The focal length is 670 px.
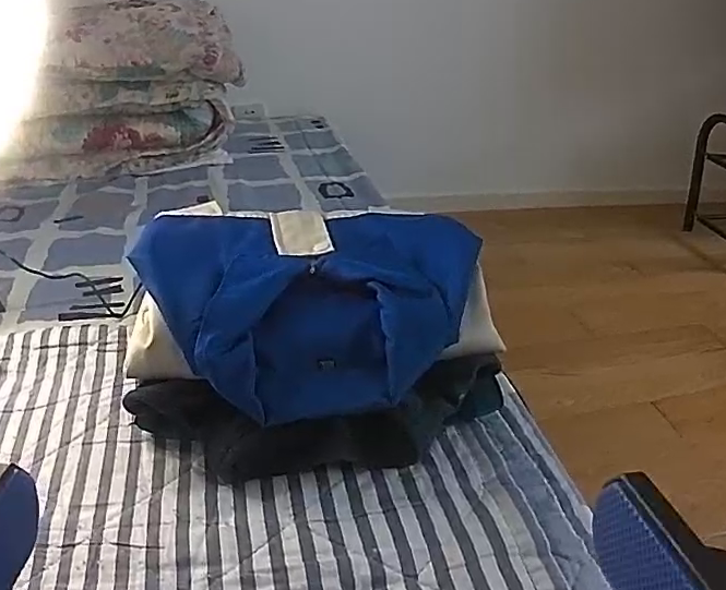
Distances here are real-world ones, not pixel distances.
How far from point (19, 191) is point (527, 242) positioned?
1.242m

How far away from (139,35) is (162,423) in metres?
0.856

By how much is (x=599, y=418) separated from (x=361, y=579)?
2.618ft

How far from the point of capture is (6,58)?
67.8 centimetres

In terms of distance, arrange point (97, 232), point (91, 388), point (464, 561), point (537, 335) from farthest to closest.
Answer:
point (537, 335) > point (97, 232) > point (91, 388) > point (464, 561)

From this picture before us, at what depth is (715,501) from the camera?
0.922 metres

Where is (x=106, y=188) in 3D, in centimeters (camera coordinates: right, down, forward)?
(-46.7, -19.4, 116.5)

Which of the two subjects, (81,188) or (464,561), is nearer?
(464,561)

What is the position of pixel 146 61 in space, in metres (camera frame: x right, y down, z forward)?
(-0.388, -0.423, 1.131)

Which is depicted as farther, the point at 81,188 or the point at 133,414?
the point at 81,188

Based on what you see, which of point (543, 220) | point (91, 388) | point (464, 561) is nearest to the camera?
point (464, 561)

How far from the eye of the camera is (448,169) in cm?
188.7

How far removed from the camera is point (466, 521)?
46.5cm

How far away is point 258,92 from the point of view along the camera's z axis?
5.493ft

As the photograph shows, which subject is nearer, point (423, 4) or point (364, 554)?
point (364, 554)

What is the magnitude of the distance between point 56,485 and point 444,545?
30.0cm

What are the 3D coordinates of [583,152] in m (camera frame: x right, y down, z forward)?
(0.673, -0.425, 1.945)

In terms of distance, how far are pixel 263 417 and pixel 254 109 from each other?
1.337 meters

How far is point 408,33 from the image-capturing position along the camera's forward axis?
5.530 ft

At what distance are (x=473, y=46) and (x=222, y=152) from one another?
2.602 ft

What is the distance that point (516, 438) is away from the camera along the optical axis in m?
0.551

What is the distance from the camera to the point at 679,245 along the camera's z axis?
180.0 centimetres

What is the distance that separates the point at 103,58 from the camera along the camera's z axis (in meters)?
1.099
